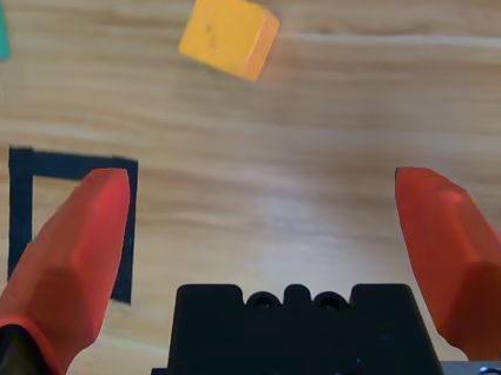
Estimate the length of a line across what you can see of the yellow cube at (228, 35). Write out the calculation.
Real span ≈ 3.8 cm
Endpoints: (217, 67), (242, 0)
Span in pixels = √((242 - 217)² + (67 - 0)²) = 72 px
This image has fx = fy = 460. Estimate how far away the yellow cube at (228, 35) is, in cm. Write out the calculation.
Distance from the camera = focal length × real span / span in pixels = 460 × 3.8 / 72 = 24.3 cm
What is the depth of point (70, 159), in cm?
32.3
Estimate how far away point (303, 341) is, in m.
0.07
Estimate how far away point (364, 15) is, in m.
0.27
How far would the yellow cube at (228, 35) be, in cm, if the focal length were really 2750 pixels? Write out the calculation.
Distance from the camera = focal length × real span / span in pixels = 2750 × 3.8 / 72 = 145.1 cm
